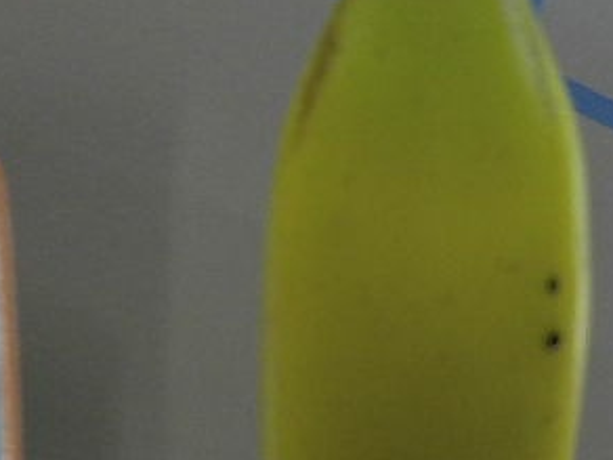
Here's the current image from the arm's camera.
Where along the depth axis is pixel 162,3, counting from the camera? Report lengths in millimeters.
299

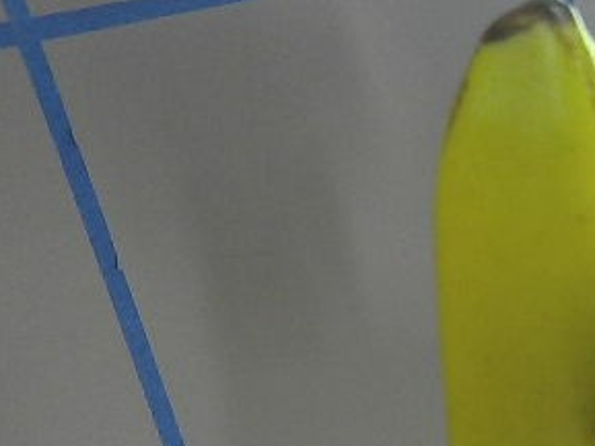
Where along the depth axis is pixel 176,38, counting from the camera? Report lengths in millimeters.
448

